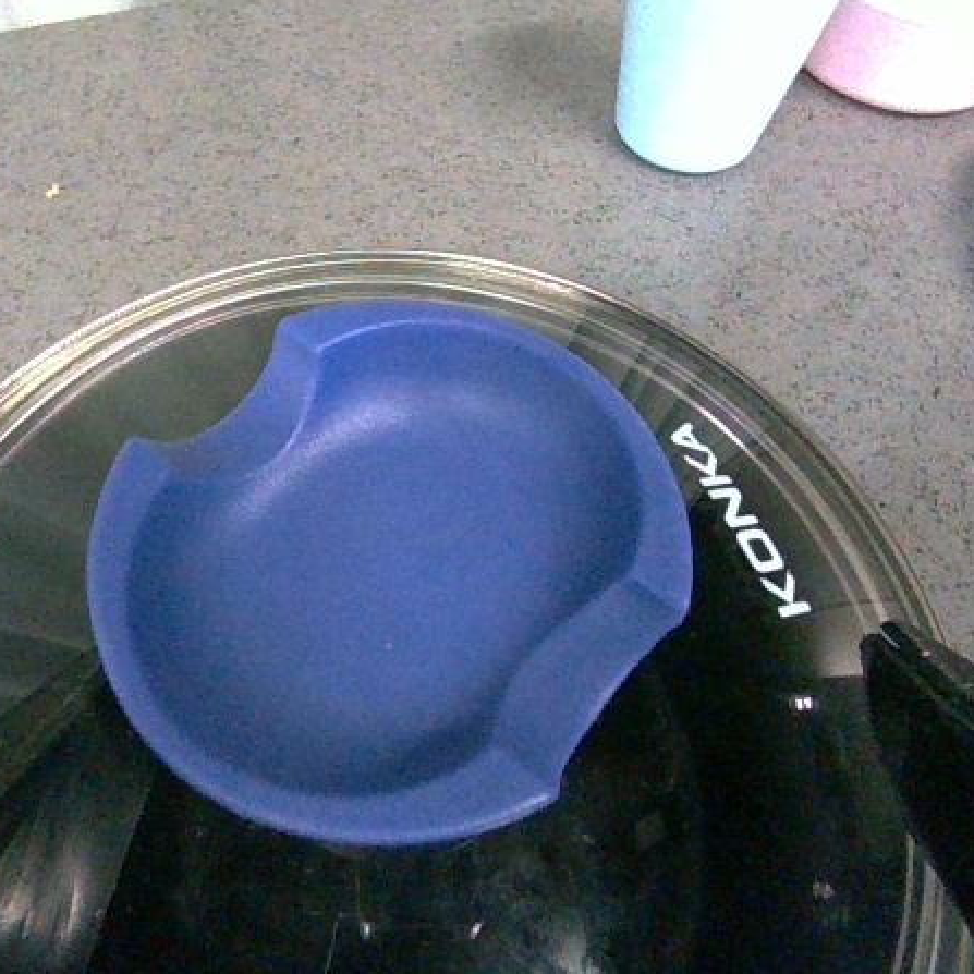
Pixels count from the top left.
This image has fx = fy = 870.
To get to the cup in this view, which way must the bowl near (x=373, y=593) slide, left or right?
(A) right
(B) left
(A)
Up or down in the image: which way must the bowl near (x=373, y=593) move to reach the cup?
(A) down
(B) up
(B)
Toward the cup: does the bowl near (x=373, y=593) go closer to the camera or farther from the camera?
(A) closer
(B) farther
(B)
